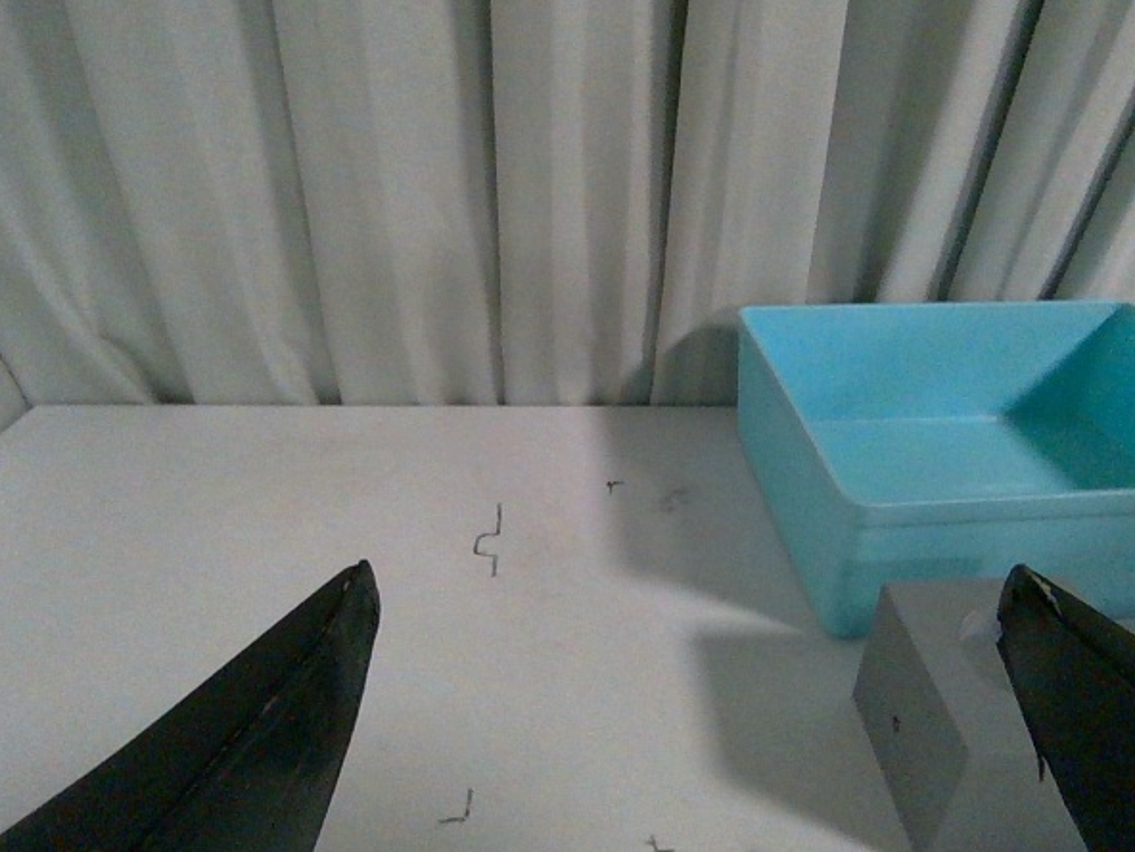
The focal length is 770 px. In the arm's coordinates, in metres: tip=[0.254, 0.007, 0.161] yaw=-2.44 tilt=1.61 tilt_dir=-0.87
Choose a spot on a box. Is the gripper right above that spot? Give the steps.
Box: at (911, 526)
Where the gripper would land: below the picture
Gap right in the picture ≈ 0.149 m
Gap up in the picture ≈ 0.223 m
Picture right, in the arm's axes = (cos(yaw), sin(yaw)) = (cos(-2.44), sin(-2.44)) = (-0.764, -0.645)
Picture up, in the arm's axes = (-sin(yaw), cos(yaw)) = (0.645, -0.764)
Move = gap right × picture right + gap up × picture up = 0.149 × (-0.764, -0.645) + 0.223 × (0.645, -0.764) = (0.030, -0.266) m
Goal = tip + move = (0.254, 0.007) + (0.030, -0.266) = (0.284, -0.259) m
Length of the move = √(0.030² + (-0.266)²) = 0.268 m
Lined up (within 0.02 m)? 0.268 ≥ 0.02, so no
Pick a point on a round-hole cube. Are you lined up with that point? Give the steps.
Round-hole cube: at (930, 718)
Where the gripper would land: below the picture
Gap right in the picture ≈ 0.132 m
Gap up in the picture ≈ 0.135 m
Picture right, in the arm's axes = (cos(yaw), sin(yaw)) = (cos(-2.44), sin(-2.44)) = (-0.764, -0.645)
Picture up, in the arm's axes = (-sin(yaw), cos(yaw)) = (0.645, -0.764)
Move = gap right × picture right + gap up × picture up = 0.132 × (-0.764, -0.645) + 0.135 × (0.645, -0.764) = (-0.014, -0.188) m
Goal = tip + move = (0.254, 0.007) + (-0.014, -0.188) = (0.240, -0.181) m
Length of the move = √((-0.014)² + (-0.188)²) = 0.189 m
Lined up (within 0.02 m)? 0.189 ≥ 0.02, so no
